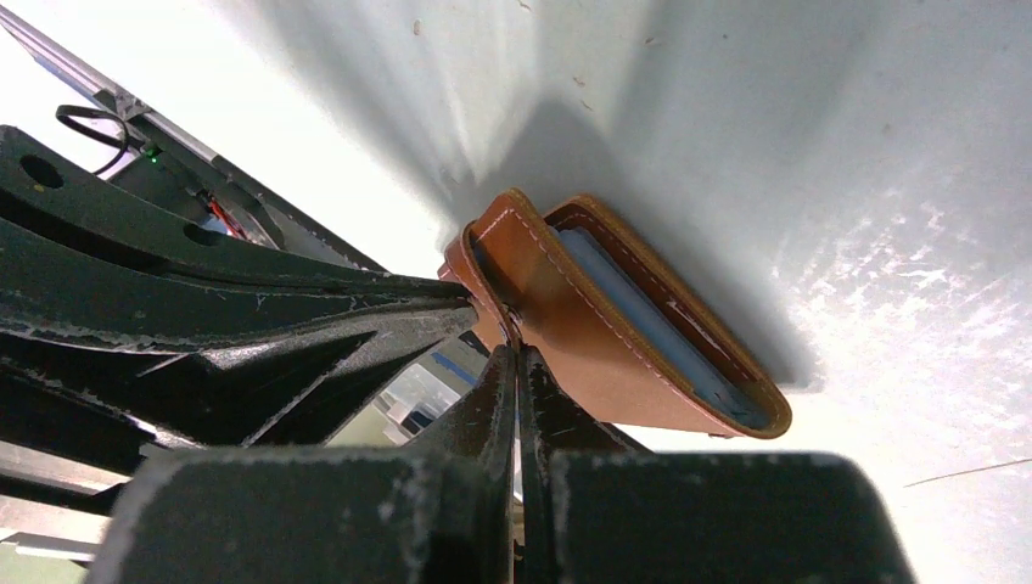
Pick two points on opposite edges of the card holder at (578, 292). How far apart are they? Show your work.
True size: about 7.1 cm
Edge pixels: (485, 213), (702, 431)
Size in pixels = sqrt((702 - 485)^2 + (431 - 213)^2) = 308 px
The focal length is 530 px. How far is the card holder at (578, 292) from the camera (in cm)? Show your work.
Depth = focal length * true size / size in pixels = 530 * 7.1 / 308 = 12.2 cm
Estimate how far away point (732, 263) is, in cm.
10.0
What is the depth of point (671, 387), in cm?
11.3
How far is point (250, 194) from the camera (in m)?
0.347
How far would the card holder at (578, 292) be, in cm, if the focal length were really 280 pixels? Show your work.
Depth = focal length * true size / size in pixels = 280 * 7.1 / 308 = 6.5 cm
